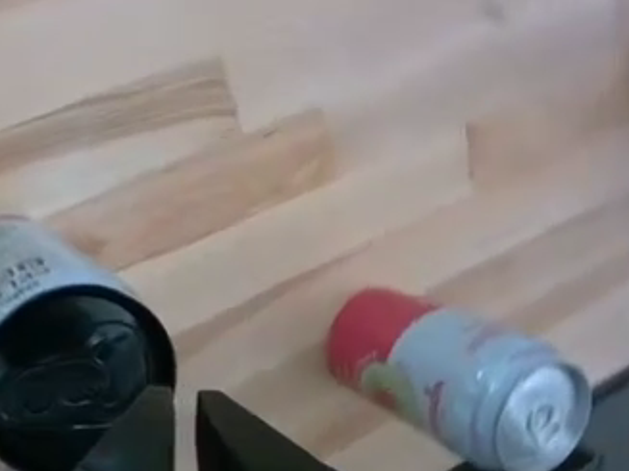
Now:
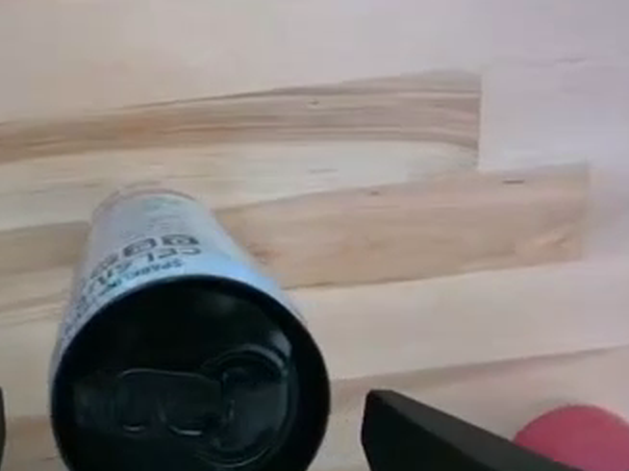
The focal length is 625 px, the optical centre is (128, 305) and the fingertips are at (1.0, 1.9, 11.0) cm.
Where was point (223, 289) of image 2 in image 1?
[74, 293]
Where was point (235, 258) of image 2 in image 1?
[77, 263]
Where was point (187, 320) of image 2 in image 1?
[54, 323]
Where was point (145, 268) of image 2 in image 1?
[14, 294]
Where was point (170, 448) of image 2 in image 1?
[69, 418]
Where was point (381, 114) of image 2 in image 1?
[154, 106]
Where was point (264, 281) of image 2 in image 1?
[103, 273]
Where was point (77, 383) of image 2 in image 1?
out of view
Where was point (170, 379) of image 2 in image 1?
[56, 369]
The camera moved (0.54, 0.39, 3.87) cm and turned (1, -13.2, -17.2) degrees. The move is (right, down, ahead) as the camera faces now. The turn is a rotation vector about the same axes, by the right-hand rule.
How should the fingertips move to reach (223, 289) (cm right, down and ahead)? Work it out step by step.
Match in image 1: (74, 293)
Lens distortion: small
With the camera's turn undone = (74, 293) rotated by (-1, 13.2, 17.2) degrees = (221, 310)
Shift in y = 310 - 289 = 21 px
Pixels from centre = 310 - 305 = 5 px
Depth = (focal length * move down - pixels from centre * move ahead) / shift = (625 * 0.39 - 5 * 3.87) / 21 = (243.75 - 19.35) / 21 = 224.4 / 21 = 10.7 cm
Right of the camera = (x - centre x) * depth / focal length = (223 - 128) * 10.7 / 625 = 1.6 cm
Down from the camera = (y - centre y) * depth / focal length = (289 - 305) * 10.7 / 625 = -0.3 cm
From the fingertips = (right, down, depth) - fingertips = (1.6, -0.3, 10.7) - (1.0, 1.9, 11.0) = (0.6, -2.2, -0.3) cm
Between the fingers? no
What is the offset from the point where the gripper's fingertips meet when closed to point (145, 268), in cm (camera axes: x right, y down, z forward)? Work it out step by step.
Match in image 1: (14, 294)
Lens distortion: small
With the camera's turn undone = (14, 294) rotated by (-1, 13.2, 17.2) degrees = (164, 293)
Shift in y = 293 - 268 = 25 px
Pixels from centre = 293 - 305 = -12 px
Depth = (focal length * move down - pixels from centre * move ahead) / shift = (625 * 0.39 - (-12) * 3.87) / 25 = (243.75 - (-46.44)) / 25 = 290.19 / 25 = 11.6 cm
Right of the camera = (x - centre x) * depth / focal length = (145 - 128) * 11.6 / 625 = 0.3 cm
Down from the camera = (y - centre y) * depth / focal length = (268 - 305) * 11.6 / 625 = -0.7 cm
From the fingertips = (right, down, depth) - fingertips = (0.3, -0.7, 11.6) - (1.0, 1.9, 11.0) = (-0.7, -2.6, 0.6) cm
Between the fingers? no
